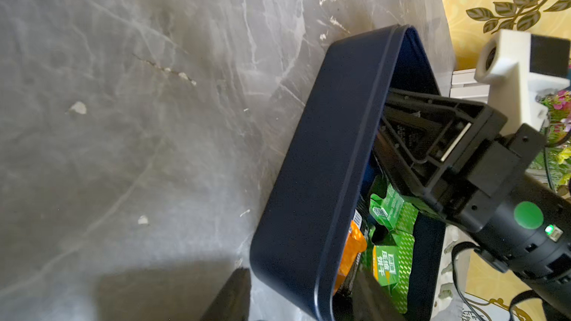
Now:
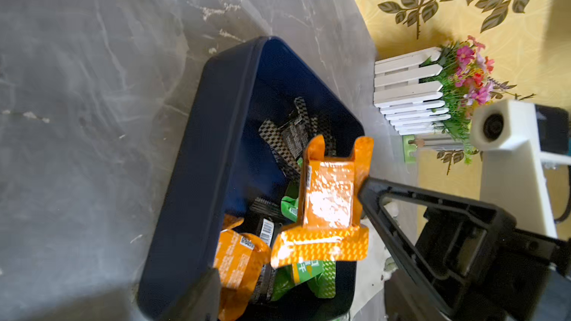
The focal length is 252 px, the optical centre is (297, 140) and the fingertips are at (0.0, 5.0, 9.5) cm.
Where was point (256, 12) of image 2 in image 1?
[360, 3]
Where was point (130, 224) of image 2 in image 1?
[242, 197]
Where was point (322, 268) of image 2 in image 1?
[398, 279]
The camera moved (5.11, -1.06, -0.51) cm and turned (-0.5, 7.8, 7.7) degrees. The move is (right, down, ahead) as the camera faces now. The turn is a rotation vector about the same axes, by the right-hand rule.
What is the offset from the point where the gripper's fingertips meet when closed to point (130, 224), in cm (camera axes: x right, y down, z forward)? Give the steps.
Same point in image 1: (242, 197)
Lens distortion: small
Without the rotation = (242, 197) rotated by (0.5, -7.8, -7.7) degrees = (213, 206)
Parallax in x = 213 − 130 = 83 px
Pixels from centre = 213 − 297 = -84 px
Depth = (focal length × move right − pixels from centre × move ahead) ÷ parallax = (252 × 5.11 − (-84) × (-0.51)) ÷ 83 = (1287.72 − 42.84) ÷ 83 = 1244.88 ÷ 83 = 15.0 cm
Right of the camera ≈ -10.0 cm
Down from the camera ≈ 4.7 cm
From the fingertips = (right, down, depth) − fingertips = (-10.0, 4.7, 15.0) − (0.0, 5.0, 9.5) = (-10.0, -0.3, 5.5) cm
Between the fingers? no
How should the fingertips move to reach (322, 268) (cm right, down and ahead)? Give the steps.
Same point in image 1: (398, 279)
Lens distortion: small
Without the rotation = (398, 279) rotated by (0.5, -7.8, -7.7) degrees = (376, 258)
Parallax in x = 376 − 322 = 54 px
Pixels from centre = 376 − 297 = 79 px
Depth = (focal length × move right − pixels from centre × move ahead) ÷ parallax = (252 × 5.11 − 79 × (-0.51)) ÷ 54 = (1287.72 − (-40.29)) ÷ 54 = 1328.01 ÷ 54 = 24.6 cm
Right of the camera ≈ 2.5 cm
Down from the camera ≈ 11.7 cm
From the fingertips = (right, down, depth) − fingertips = (2.5, 11.7, 24.6) − (0.0, 5.0, 9.5) = (2.5, 6.7, 15.1) cm
Between the fingers? no
